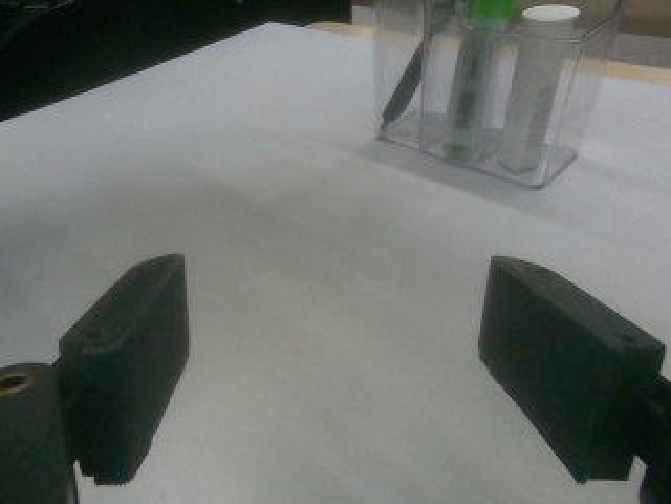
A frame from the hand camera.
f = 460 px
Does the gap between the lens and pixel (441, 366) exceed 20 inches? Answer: No.
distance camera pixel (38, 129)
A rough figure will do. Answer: 16 inches.
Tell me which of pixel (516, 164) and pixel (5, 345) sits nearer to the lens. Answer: Pixel (5, 345).
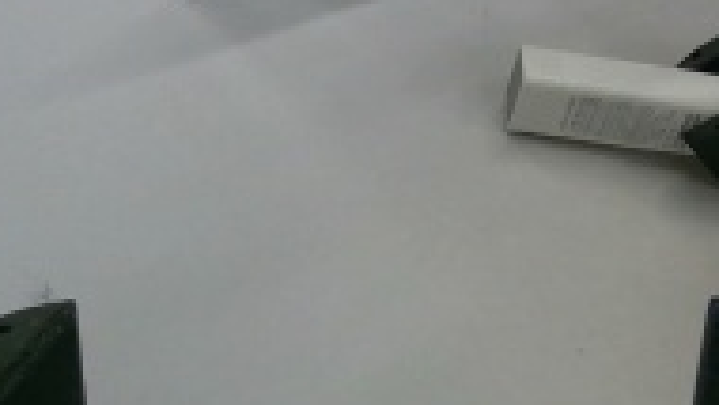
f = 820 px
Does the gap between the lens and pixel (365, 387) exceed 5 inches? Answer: Yes.
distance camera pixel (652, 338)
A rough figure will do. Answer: 8 inches.
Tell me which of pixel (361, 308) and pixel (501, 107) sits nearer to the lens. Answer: Pixel (361, 308).
